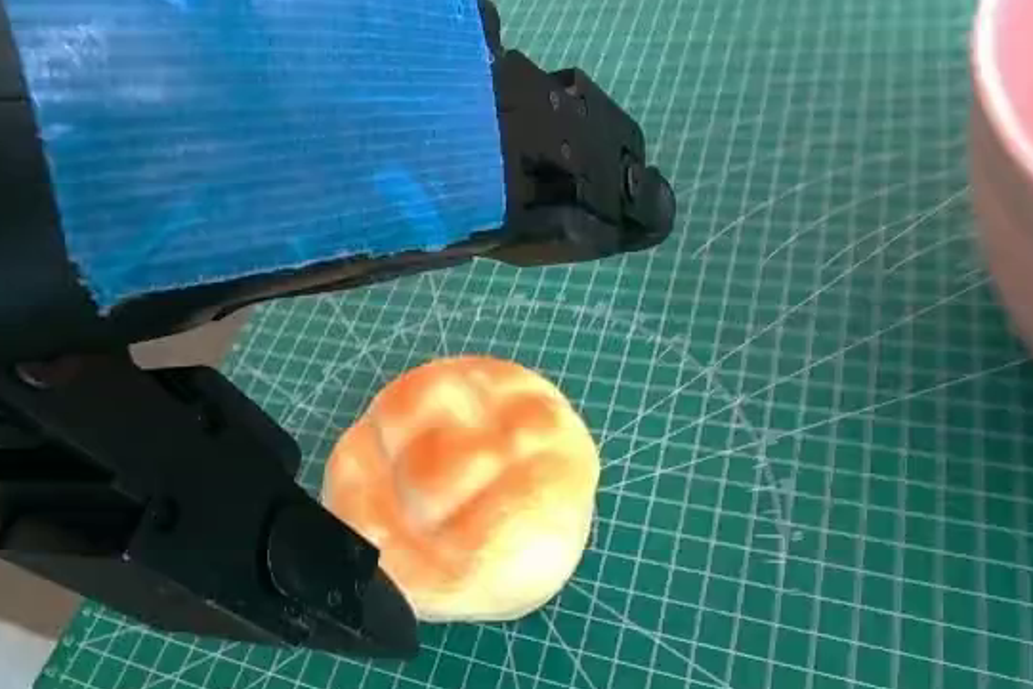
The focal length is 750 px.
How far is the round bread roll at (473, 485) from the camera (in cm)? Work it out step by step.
Actual span ~ 7.5 cm
Edges: (387, 383), (561, 589)
Apparent span = sqrt((561 - 387)**2 + (589 - 383)**2) = 270 px
Depth = focal length * actual span / apparent span = 750 * 7.5 / 270 = 20.8 cm
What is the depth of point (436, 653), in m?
0.213
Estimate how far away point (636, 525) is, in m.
0.222
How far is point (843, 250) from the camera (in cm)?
26.1
